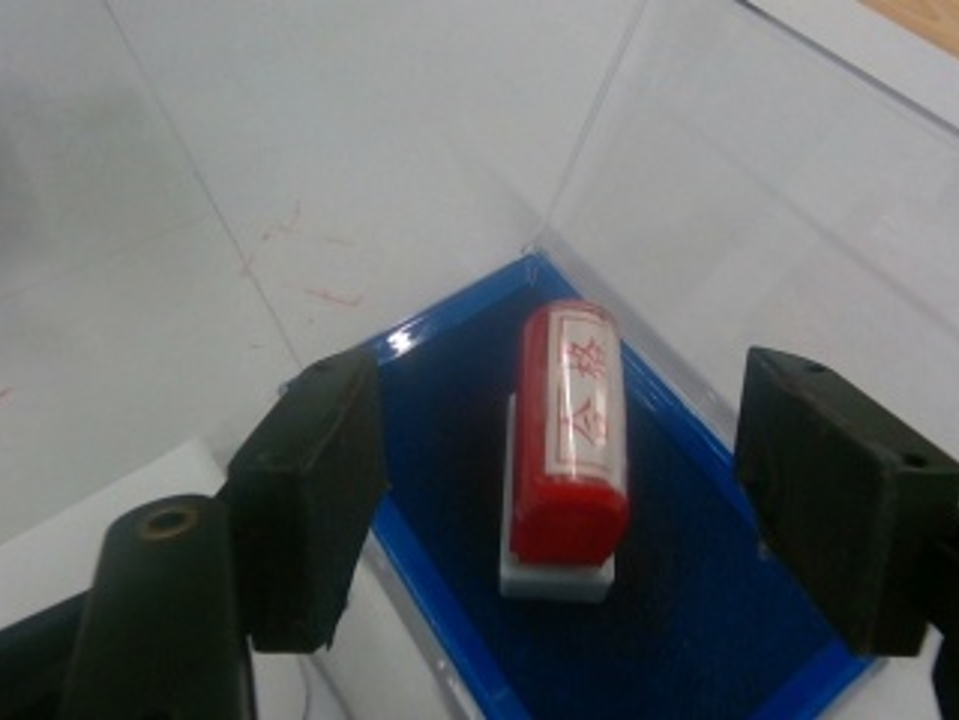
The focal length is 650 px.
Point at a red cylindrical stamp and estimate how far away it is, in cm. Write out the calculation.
Location: (570, 415)
Endpoints: (569, 301), (569, 562)
Apparent span = 562 - 301 = 261 px
Actual span ~ 5.0 cm
Depth = focal length * actual span / apparent span = 650 * 5.0 / 261 = 12.5 cm
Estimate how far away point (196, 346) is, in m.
0.197
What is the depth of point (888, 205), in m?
0.199
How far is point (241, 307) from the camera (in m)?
0.204
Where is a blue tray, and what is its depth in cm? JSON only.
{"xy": [708, 643], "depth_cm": 13.6}
